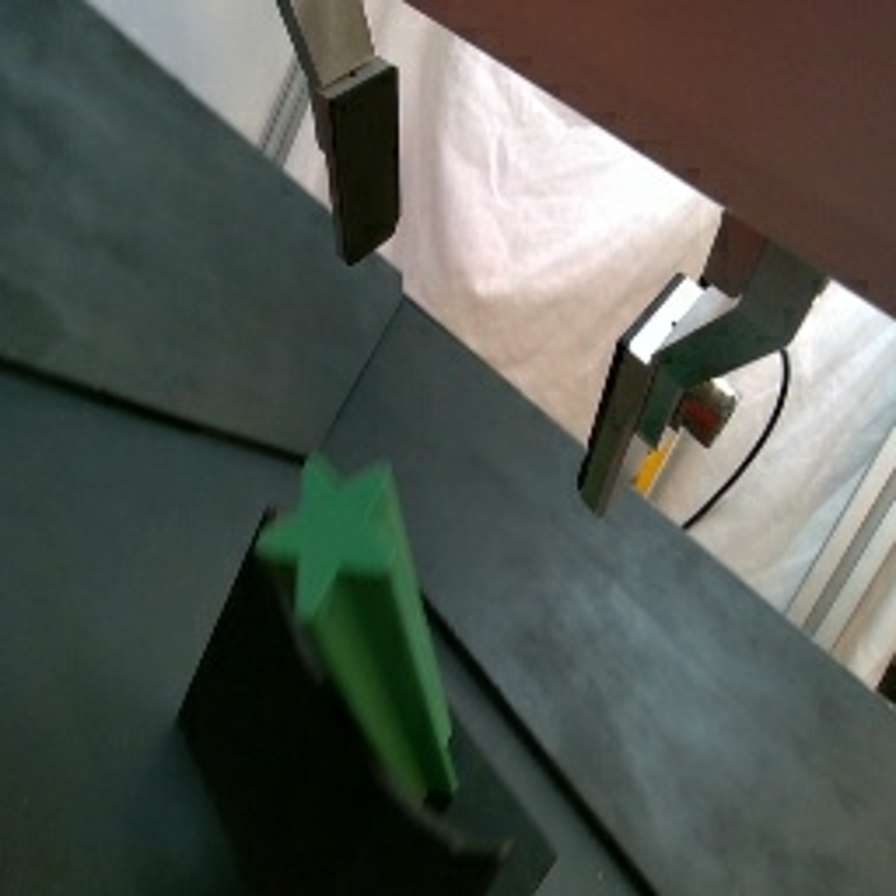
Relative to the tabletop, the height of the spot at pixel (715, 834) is 4 cm.
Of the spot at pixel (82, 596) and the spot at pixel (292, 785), the spot at pixel (292, 785) is higher.
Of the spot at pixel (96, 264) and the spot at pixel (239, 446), the spot at pixel (239, 446) is lower.
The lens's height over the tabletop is 15 cm.
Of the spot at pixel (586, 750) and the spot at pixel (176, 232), the spot at pixel (586, 750) is lower.
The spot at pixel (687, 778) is 5 cm above the tabletop.
